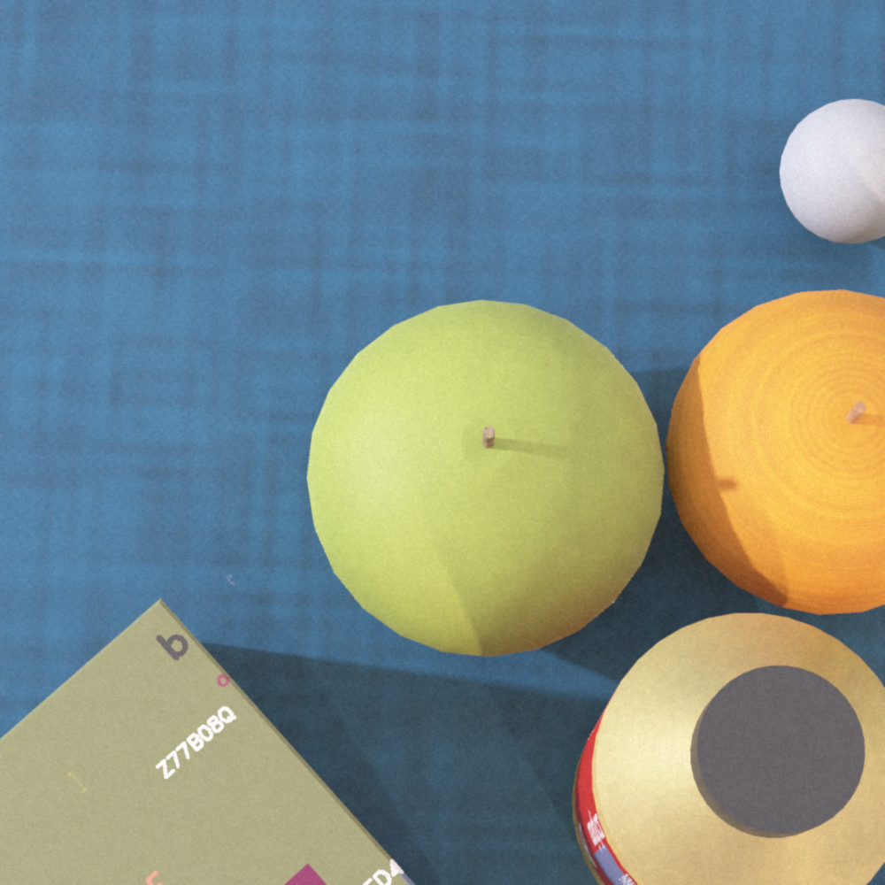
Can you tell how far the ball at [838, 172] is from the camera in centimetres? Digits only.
57.5
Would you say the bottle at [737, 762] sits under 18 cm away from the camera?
no
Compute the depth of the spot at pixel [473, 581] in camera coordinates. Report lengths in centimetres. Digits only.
52.3
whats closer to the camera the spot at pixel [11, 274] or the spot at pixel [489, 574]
spot at pixel [489, 574]
